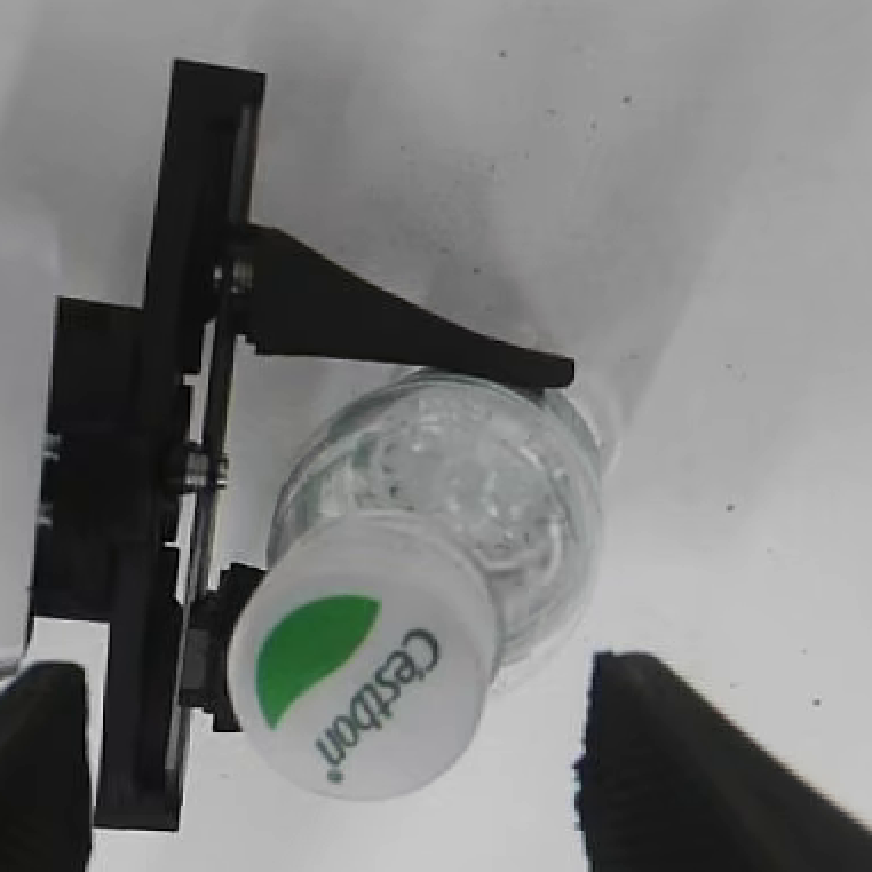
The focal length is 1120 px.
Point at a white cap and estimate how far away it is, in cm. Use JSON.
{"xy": [362, 653], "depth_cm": 13.0}
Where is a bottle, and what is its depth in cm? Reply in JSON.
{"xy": [433, 536], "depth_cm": 14.0}
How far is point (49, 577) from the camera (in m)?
0.210
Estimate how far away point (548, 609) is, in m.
0.200
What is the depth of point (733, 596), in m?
0.295
